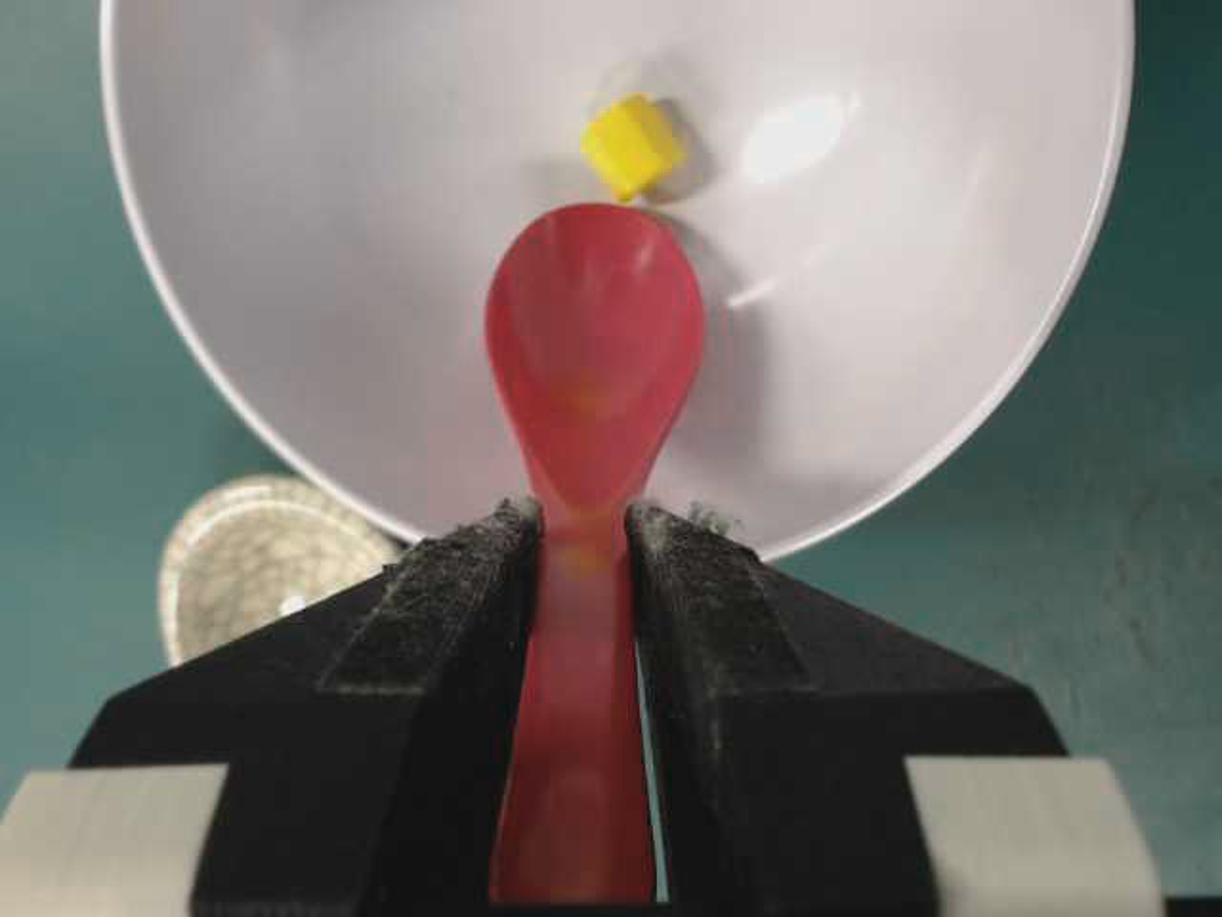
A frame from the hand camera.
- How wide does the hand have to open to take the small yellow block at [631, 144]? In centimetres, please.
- 1.5 cm
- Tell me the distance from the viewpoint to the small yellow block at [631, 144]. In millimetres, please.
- 210 mm
